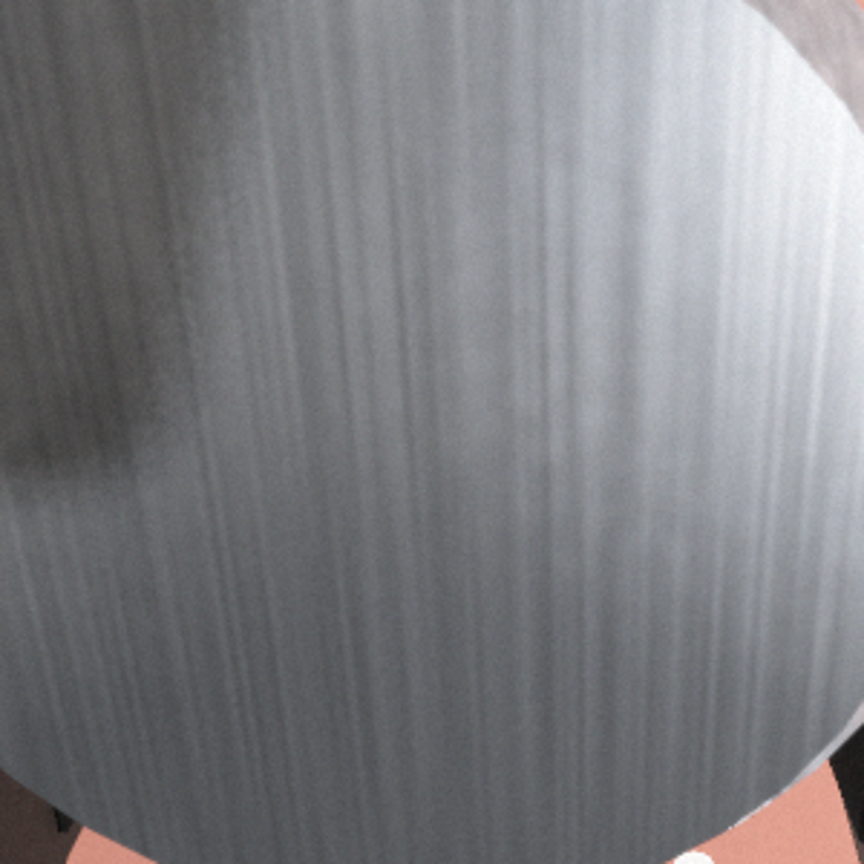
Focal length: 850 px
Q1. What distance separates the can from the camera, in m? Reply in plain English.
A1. Looks like 0.04 m.

